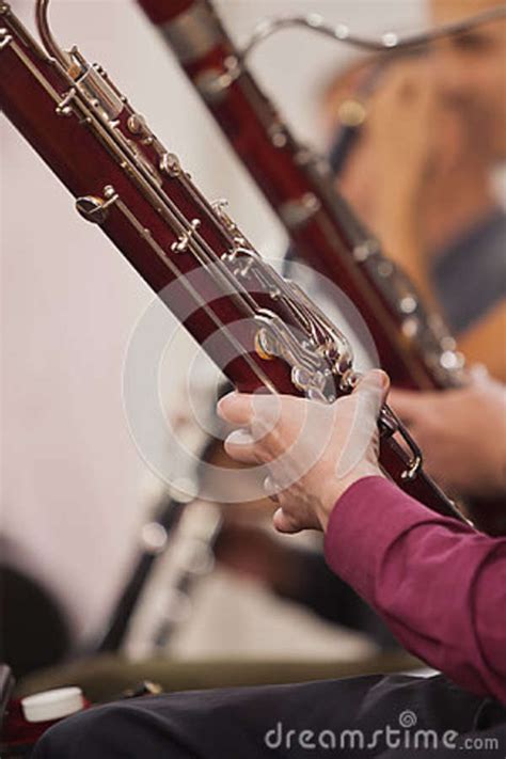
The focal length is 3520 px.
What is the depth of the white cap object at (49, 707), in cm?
218.3
